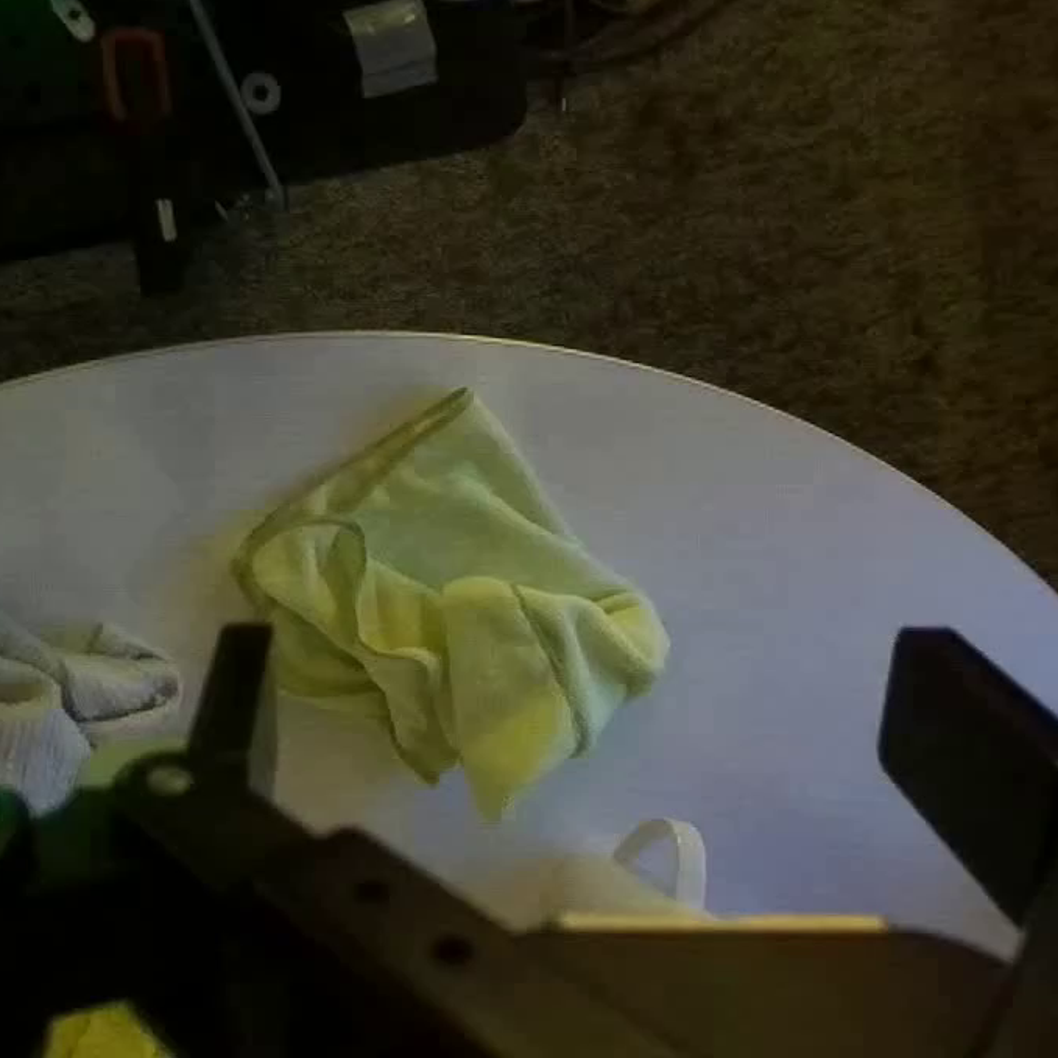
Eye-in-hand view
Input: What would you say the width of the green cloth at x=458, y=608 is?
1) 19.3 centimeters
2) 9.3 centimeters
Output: 1
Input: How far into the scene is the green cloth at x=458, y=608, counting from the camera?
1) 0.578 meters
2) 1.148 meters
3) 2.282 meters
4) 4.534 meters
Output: 1
